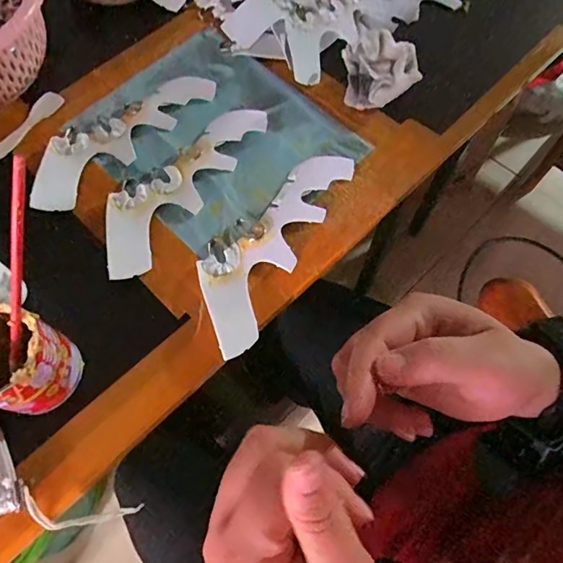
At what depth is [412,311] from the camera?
0.240 meters

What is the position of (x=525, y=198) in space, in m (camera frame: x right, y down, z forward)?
(0.623, -0.211, 1.119)

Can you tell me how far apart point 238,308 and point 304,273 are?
0.221ft

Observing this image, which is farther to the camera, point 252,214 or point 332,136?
point 332,136

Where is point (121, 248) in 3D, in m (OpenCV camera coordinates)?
(-0.136, -0.028, 0.374)

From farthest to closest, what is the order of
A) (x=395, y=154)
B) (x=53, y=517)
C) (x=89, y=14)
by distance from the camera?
(x=89, y=14), (x=395, y=154), (x=53, y=517)

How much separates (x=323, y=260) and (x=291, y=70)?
0.214 metres

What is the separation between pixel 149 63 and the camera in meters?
0.481

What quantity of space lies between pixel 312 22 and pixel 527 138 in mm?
957

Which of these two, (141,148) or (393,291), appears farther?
(393,291)

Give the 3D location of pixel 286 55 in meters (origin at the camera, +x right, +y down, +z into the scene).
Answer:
(0.005, -0.236, 0.457)

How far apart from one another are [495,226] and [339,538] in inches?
45.81

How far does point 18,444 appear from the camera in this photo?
0.438 m

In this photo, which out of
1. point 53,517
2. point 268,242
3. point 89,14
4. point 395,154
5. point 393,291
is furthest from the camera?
point 393,291

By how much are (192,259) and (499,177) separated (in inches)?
41.19

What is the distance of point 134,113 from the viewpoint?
446mm

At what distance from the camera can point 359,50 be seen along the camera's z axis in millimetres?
422

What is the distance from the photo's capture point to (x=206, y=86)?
0.457 metres

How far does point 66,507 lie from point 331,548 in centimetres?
22.9

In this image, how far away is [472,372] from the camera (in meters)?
0.215

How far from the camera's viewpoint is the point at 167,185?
0.414 meters

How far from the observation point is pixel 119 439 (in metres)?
0.338
